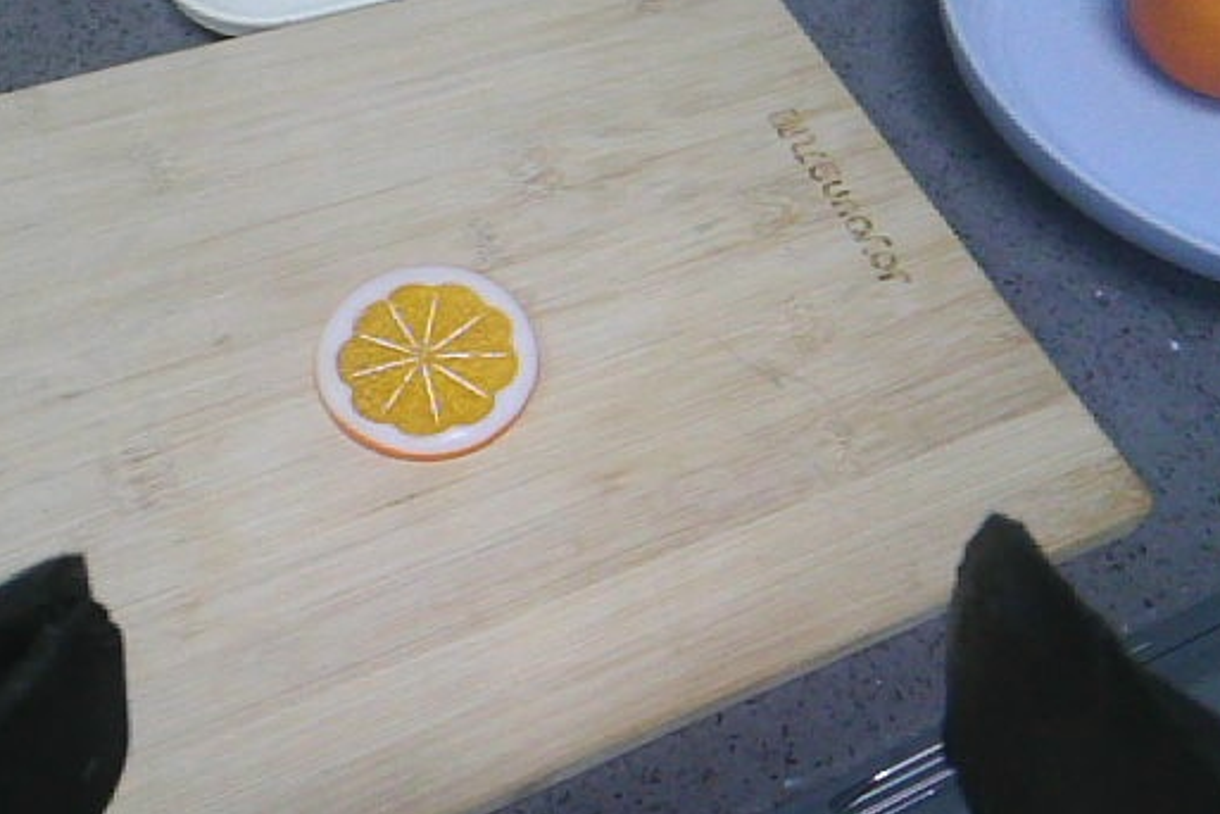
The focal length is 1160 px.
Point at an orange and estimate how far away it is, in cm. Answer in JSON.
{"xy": [426, 355], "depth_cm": 30.3}
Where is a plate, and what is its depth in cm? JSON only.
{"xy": [1209, 184], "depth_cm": 36.4}
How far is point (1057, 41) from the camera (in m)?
0.396
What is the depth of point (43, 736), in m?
0.086
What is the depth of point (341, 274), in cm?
31.8
